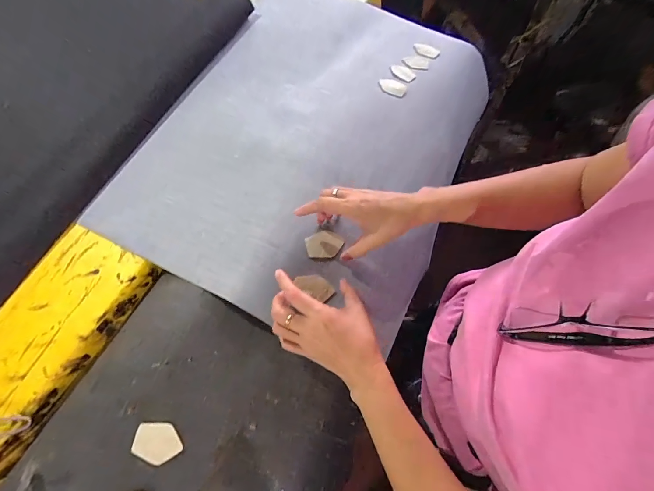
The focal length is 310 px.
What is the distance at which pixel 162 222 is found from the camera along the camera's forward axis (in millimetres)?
484

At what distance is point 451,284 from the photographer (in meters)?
0.479

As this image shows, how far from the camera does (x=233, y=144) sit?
55.9 cm

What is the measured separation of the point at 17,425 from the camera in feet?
1.277

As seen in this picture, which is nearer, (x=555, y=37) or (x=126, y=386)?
(x=126, y=386)

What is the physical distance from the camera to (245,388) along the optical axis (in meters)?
0.379

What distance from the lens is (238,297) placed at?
1.308 feet

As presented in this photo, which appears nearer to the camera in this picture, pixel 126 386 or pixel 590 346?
pixel 590 346

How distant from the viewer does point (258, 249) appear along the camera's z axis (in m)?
0.427

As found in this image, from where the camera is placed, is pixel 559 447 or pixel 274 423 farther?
pixel 274 423

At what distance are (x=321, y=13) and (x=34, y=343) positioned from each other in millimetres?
856

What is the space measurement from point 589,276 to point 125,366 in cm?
49.2

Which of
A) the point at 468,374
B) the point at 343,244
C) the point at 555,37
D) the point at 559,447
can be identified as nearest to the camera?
the point at 559,447

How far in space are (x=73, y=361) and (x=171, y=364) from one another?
0.543 feet

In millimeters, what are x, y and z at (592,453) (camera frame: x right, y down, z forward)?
(152, 119, 179)

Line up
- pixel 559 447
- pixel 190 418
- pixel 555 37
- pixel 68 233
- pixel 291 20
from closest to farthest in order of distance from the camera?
1. pixel 559 447
2. pixel 190 418
3. pixel 68 233
4. pixel 291 20
5. pixel 555 37

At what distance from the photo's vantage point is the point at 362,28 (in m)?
0.725

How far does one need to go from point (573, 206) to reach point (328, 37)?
617mm

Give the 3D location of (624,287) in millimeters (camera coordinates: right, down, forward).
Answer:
(196, 28, 206)

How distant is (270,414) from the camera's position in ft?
1.227

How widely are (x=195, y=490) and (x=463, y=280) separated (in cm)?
42.6

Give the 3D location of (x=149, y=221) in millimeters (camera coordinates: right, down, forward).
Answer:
(-277, -38, 487)

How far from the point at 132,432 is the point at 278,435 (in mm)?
167
